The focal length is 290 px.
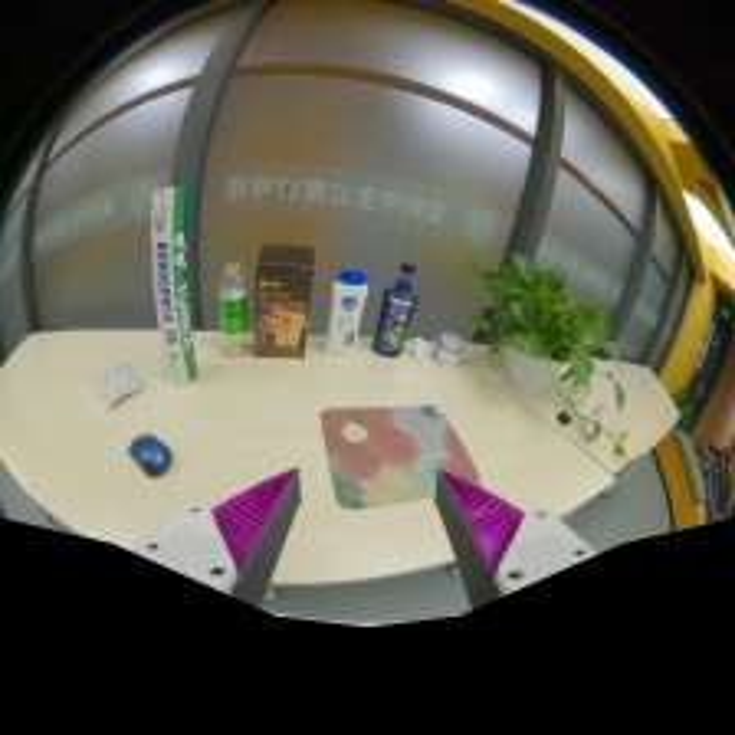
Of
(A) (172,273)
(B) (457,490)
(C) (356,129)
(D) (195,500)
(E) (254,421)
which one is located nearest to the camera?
(B) (457,490)

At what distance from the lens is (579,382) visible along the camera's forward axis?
48.6 cm

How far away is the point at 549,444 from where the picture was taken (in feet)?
1.835

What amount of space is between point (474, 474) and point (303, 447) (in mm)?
301

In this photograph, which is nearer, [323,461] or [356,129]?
[323,461]

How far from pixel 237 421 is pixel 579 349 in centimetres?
72.8

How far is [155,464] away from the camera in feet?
1.043

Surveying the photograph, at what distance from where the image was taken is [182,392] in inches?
19.00

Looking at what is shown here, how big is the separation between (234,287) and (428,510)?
53.7 centimetres

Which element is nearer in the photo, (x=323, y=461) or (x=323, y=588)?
(x=323, y=461)

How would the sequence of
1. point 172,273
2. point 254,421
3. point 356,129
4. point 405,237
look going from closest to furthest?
1. point 172,273
2. point 254,421
3. point 356,129
4. point 405,237

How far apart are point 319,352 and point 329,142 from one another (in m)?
0.541

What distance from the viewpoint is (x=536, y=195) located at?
0.639 meters

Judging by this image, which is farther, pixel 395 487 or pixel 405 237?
pixel 405 237

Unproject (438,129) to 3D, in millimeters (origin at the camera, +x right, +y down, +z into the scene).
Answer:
(189, -638, 551)

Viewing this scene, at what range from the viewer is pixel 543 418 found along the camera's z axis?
2.097ft

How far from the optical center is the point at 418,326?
3.037ft

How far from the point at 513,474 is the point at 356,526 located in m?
0.322

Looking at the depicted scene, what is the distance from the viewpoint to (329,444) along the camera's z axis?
465mm

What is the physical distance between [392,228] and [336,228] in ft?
0.496

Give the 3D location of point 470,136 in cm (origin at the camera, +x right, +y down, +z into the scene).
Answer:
(29.1, -65.1, 56.7)

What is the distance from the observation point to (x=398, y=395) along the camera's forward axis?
0.613 metres

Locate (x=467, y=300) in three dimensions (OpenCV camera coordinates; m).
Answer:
(0.332, -0.221, 0.902)
